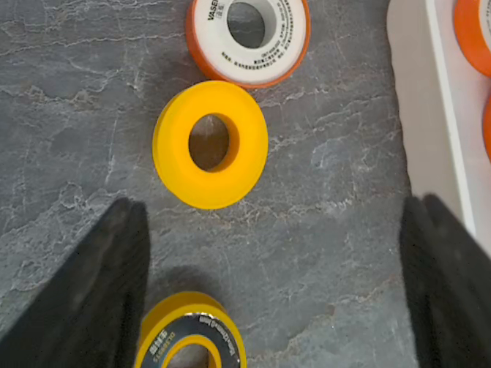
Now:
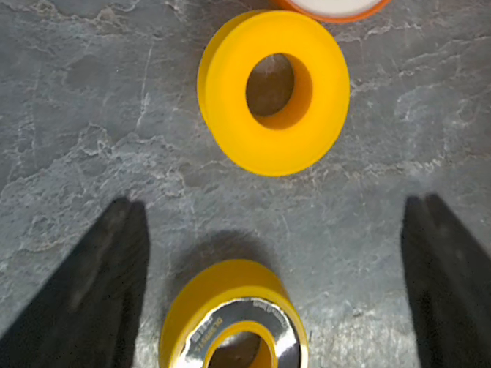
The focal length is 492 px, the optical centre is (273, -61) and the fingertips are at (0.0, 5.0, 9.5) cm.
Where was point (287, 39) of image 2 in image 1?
[219, 101]
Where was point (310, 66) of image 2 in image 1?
[237, 122]
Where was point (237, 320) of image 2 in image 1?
[187, 334]
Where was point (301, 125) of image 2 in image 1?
[232, 167]
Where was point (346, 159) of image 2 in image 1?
[274, 202]
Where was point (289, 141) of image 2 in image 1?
[223, 180]
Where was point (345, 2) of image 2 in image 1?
[261, 72]
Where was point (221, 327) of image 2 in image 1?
[174, 341]
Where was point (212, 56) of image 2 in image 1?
[162, 119]
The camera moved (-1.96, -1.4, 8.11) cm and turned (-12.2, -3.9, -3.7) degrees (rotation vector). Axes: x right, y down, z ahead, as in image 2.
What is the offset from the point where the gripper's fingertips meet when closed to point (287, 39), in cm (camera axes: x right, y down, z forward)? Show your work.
Same point in image 1: (219, 101)
Lens distortion: small, but non-square pixels can throw off triangulation
Estimated depth ~ 19.1 cm
Right of the camera ~ 0.6 cm
Down from the camera ~ 3.6 cm
Offset = (right, down, depth) - fingertips = (0.6, 3.6, 19.1) - (0.0, 5.0, 9.5) = (0.6, -1.4, 9.6) cm
Between the fingers? no
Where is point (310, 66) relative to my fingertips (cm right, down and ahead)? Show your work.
Same point in image 1: (237, 122)
Lens distortion: small, but non-square pixels can throw off triangulation
Estimated depth ~ 19.3 cm
Right of the camera ~ 1.5 cm
Down from the camera ~ 4.7 cm
Offset = (right, down, depth) - fingertips = (1.5, 4.7, 19.3) - (0.0, 5.0, 9.5) = (1.5, -0.3, 9.8) cm
Between the fingers? no
